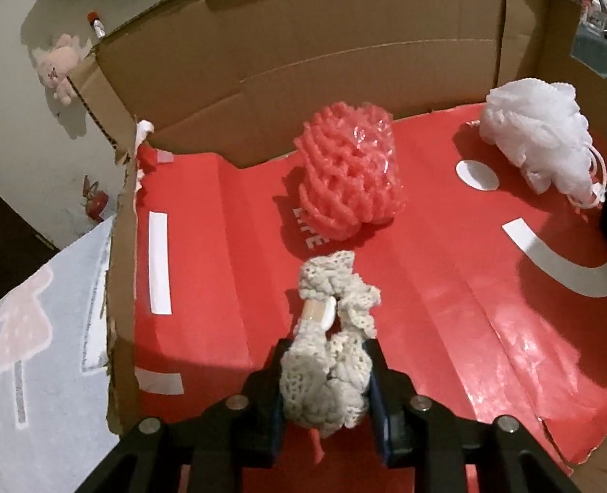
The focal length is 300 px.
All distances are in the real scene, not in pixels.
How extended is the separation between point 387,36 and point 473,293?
17.0cm

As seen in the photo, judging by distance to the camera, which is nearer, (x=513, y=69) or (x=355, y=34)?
(x=355, y=34)

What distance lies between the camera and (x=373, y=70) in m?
0.175

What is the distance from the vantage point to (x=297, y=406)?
0.080m

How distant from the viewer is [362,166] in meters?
0.127

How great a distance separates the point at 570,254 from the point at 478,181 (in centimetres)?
7.8

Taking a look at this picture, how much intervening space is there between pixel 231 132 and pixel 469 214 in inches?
6.31

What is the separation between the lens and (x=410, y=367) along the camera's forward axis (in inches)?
4.65

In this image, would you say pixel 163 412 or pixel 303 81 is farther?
pixel 303 81

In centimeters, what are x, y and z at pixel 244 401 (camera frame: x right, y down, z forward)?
(-1.8, 4.4, 7.6)

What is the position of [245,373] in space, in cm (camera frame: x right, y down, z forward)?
(-2.5, 5.3, 11.4)

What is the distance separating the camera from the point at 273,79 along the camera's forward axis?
0.539 ft

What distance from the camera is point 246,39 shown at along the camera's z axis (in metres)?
0.137

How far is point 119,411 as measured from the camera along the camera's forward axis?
68 mm

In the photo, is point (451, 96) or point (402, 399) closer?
point (402, 399)

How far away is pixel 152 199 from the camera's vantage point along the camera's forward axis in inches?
5.85

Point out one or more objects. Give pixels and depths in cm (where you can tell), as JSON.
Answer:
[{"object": "cream crochet scrunchie", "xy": [325, 372], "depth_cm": 8.8}, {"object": "pink foam net", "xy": [349, 171]}, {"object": "cardboard box", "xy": [305, 51], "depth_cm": 15.4}]

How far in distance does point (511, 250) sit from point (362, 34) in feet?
0.526
